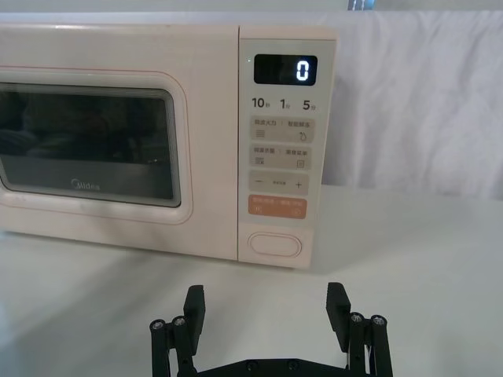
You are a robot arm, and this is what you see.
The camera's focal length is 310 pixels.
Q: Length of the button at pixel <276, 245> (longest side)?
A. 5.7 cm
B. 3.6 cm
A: A
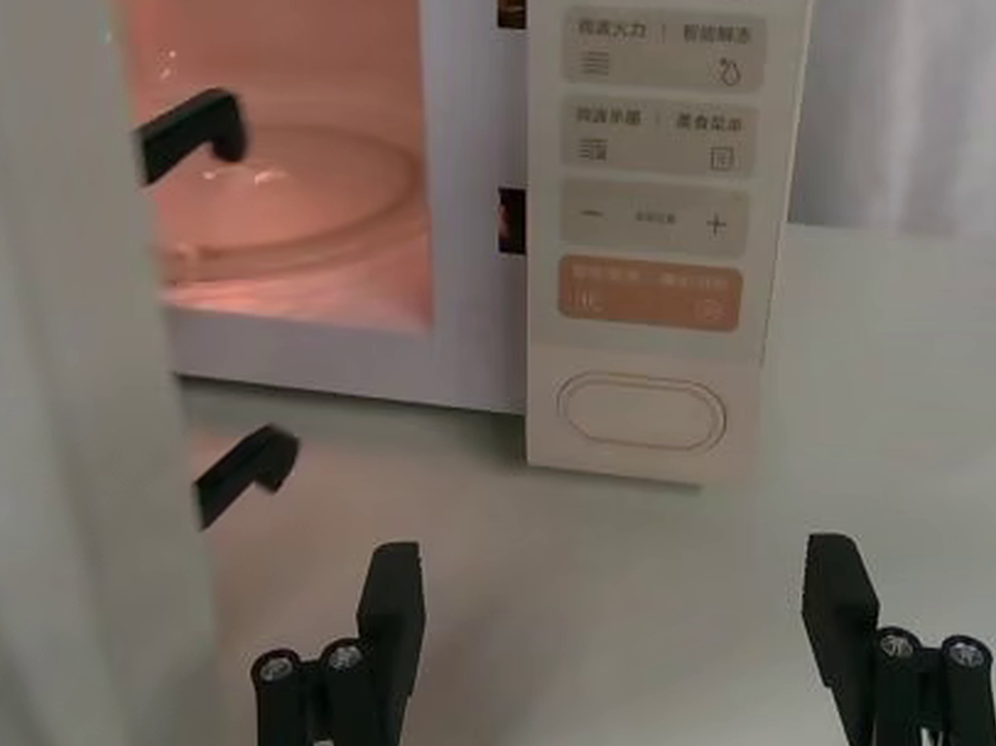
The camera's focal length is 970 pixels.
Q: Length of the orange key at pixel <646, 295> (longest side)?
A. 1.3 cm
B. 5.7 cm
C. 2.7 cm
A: B
